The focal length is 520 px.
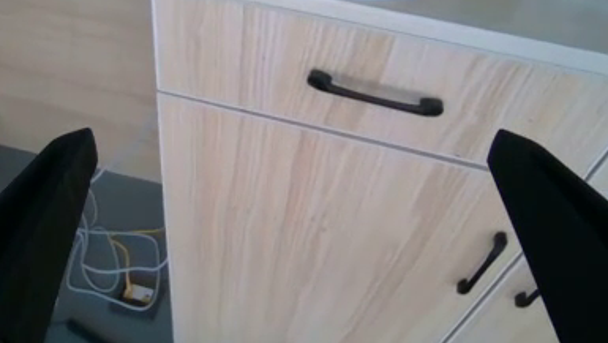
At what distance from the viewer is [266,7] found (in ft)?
1.536

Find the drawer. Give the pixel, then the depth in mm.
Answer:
(387, 60), 487 mm

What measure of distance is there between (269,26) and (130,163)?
1019 mm

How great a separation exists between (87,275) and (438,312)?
86.5cm

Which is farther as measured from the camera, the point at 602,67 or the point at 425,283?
the point at 425,283

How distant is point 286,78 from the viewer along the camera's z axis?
51.9 cm

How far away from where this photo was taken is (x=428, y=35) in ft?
1.497

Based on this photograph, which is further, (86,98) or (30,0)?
(86,98)

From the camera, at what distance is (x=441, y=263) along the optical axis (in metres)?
0.686

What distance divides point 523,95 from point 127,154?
109.7 cm

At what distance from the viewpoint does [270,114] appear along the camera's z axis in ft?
1.825

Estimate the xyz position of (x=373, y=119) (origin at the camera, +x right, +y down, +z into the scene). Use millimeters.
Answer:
(69, -53, 537)

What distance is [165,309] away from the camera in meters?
1.228

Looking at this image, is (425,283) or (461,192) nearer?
(461,192)

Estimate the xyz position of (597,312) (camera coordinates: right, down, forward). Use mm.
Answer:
(50, 24, 95)

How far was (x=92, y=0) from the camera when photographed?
1039 millimetres

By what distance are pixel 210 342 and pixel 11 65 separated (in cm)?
81.2

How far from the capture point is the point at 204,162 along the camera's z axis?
63.2cm
